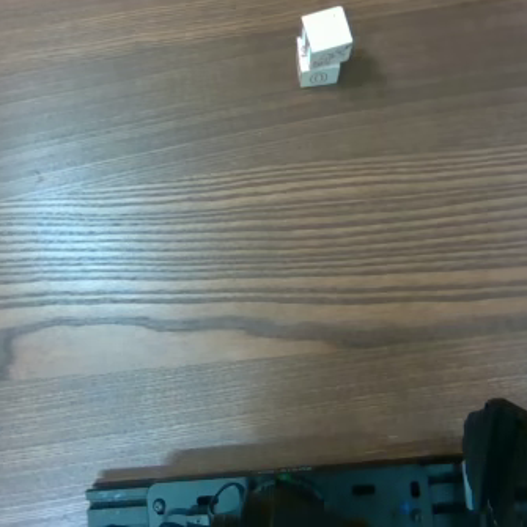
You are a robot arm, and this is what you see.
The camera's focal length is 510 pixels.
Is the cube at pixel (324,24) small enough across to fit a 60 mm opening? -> Yes
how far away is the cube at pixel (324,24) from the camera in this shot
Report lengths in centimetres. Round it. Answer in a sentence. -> In this image, the depth of the cube at pixel (324,24) is roughly 36 cm.
